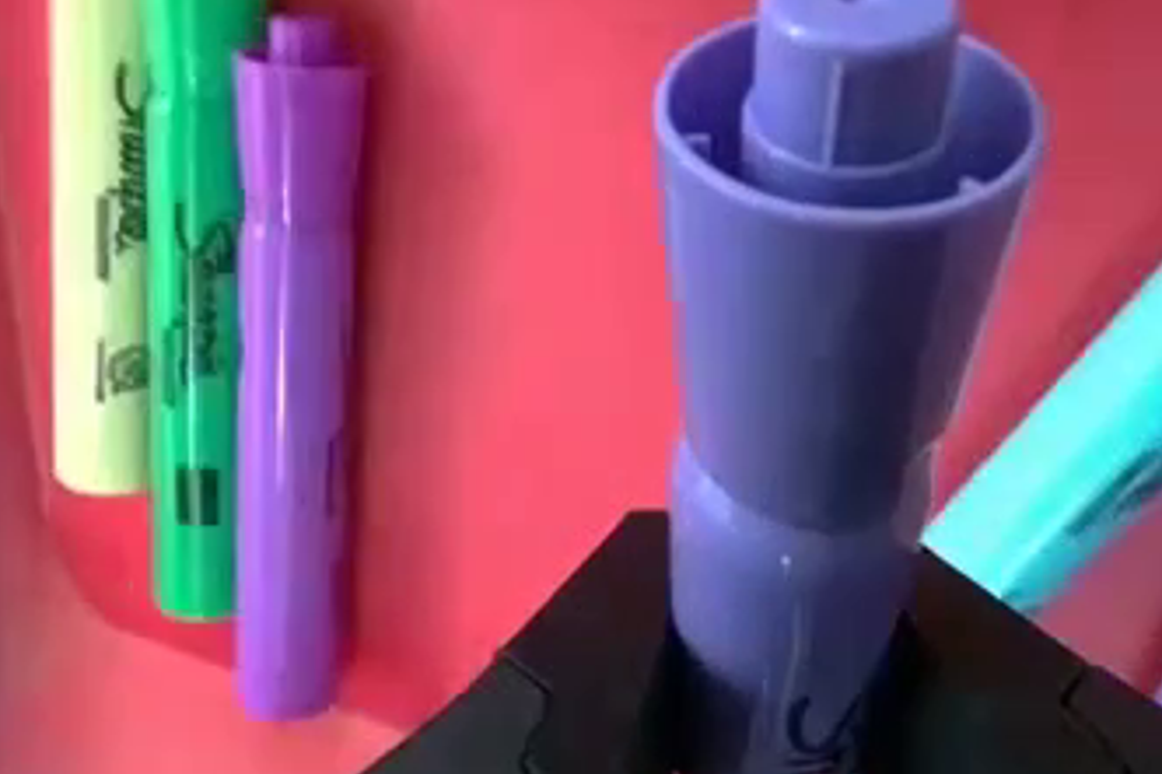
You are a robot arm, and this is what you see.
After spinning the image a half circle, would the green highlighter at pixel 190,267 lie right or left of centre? Right
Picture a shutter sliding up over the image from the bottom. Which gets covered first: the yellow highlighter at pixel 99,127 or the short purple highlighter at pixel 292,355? The short purple highlighter
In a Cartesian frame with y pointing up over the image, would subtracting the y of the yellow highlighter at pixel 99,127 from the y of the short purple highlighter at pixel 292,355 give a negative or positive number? Negative
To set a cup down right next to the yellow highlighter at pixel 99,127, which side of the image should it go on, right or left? Left
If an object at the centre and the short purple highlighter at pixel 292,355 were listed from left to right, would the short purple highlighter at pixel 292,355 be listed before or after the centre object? Before
